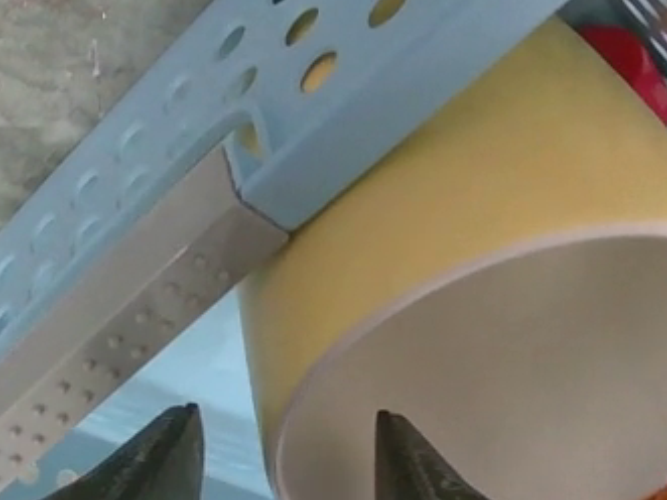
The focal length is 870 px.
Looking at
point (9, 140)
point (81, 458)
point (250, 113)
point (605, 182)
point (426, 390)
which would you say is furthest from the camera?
point (81, 458)

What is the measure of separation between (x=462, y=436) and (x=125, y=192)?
7.7cm

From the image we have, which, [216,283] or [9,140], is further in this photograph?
[9,140]

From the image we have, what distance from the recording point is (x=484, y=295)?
0.15 m

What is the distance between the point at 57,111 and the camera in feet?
0.63

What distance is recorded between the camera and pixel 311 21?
0.461 feet

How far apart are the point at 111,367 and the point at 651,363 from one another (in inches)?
3.48

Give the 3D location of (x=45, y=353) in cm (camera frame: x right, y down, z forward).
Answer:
(-4.4, 1.6, 13.2)

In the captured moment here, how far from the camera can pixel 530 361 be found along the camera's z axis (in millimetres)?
156

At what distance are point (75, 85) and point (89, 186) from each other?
24mm

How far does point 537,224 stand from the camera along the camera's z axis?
0.336ft

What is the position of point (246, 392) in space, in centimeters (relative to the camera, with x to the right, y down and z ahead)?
(-2.7, 4.5, 27.3)

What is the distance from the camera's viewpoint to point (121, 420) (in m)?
0.27

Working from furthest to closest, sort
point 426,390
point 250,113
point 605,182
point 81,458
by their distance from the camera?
point 81,458 > point 426,390 > point 250,113 > point 605,182

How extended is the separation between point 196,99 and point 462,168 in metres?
0.07

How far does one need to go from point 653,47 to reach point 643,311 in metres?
0.08

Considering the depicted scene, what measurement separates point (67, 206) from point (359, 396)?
7.9 cm

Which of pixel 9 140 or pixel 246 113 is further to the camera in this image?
pixel 9 140

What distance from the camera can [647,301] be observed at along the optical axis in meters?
0.14

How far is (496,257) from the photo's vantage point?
102mm

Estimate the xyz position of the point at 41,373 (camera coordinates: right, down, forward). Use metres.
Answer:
(-0.044, 0.019, 0.130)

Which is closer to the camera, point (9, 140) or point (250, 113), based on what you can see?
point (250, 113)

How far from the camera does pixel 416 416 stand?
0.505ft
